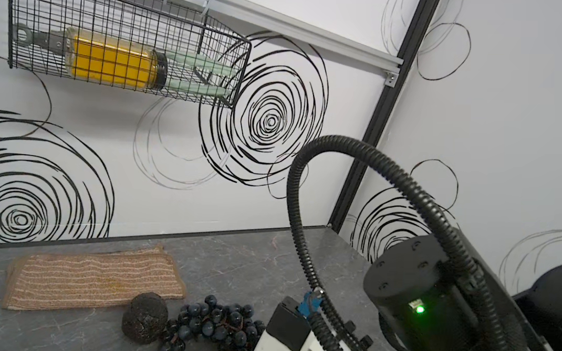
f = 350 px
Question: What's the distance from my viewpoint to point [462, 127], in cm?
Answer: 80.4

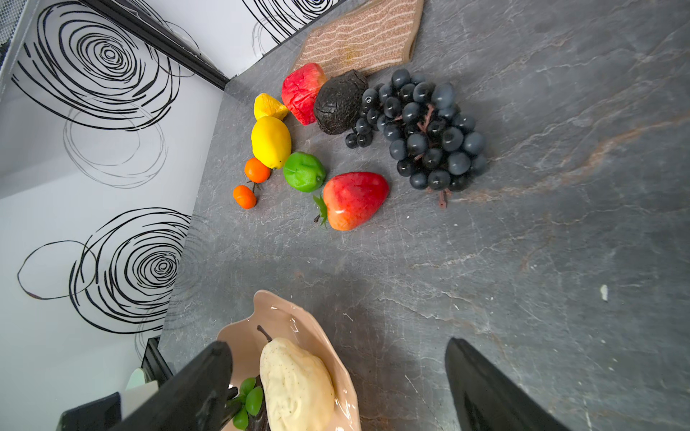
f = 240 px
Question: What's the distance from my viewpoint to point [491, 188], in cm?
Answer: 20.6

